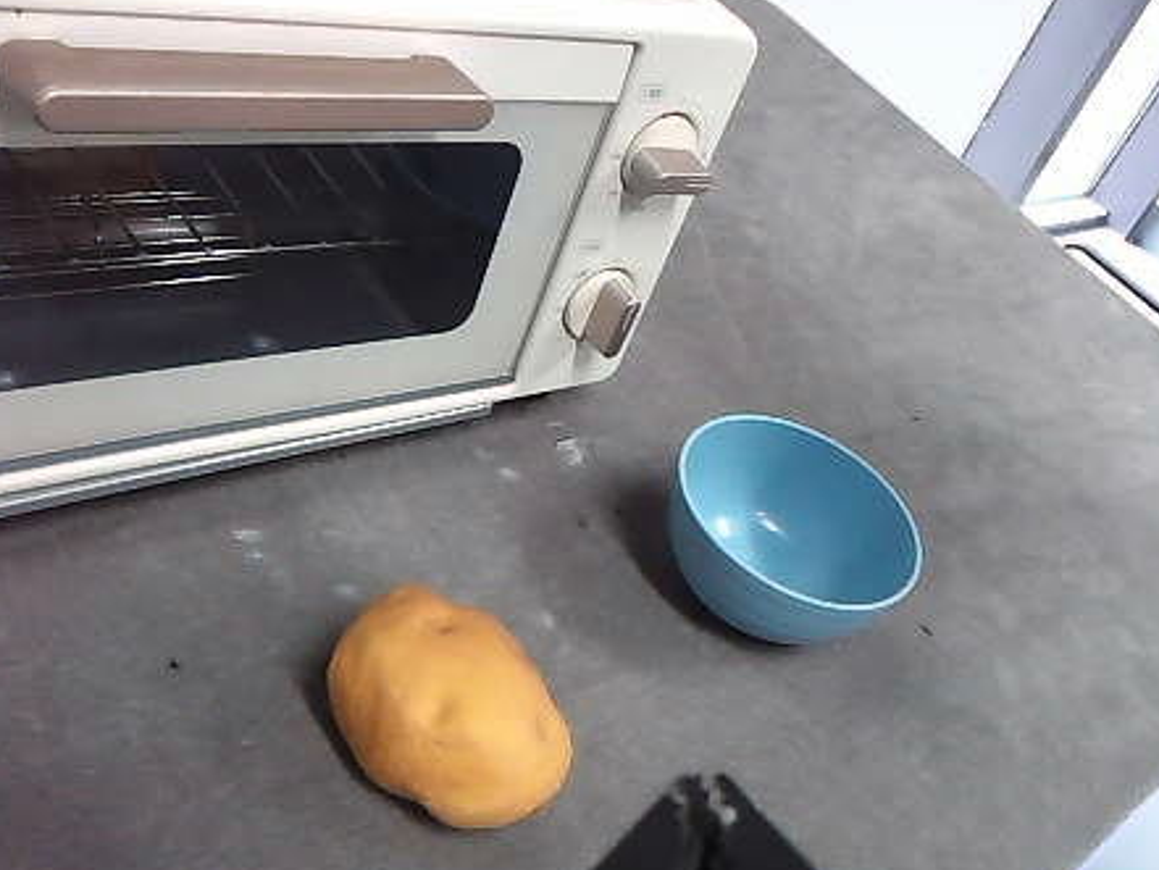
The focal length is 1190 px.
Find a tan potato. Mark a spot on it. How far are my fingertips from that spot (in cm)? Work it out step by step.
Where the fingertips would meet: pixel (711, 861), depth ≈ 12.3 cm
Tan potato: pixel (453, 724), depth ≈ 38.6 cm
Forward = object depth − fingertip depth = 38.6 − 12.3 = 26.3 cm
Right of the fingertips ≈ -8.2 cm
Down from the fingertips ≈ 1.9 cm
Straight-line distance = √(forward² + right² + down²) = √(26.3² + (-8.2)² + 1.9²) = 27.6 cm
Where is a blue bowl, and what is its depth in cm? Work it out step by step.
Pixel: (797, 545)
Edge pixels: (690, 436), (872, 619)
Span in pixels = √((872 − 690)² + (619 − 436)²) = 258 px
Physical span ≈ 11.8 cm
Depth = focal length × physical span ÷ span in pixels = 1190 × 11.8 ÷ 258 = 54.4 cm
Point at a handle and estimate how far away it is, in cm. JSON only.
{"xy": [80, 88], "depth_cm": 29.2}
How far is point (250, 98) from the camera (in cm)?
32.1
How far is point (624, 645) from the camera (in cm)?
51.0
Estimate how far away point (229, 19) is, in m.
0.327
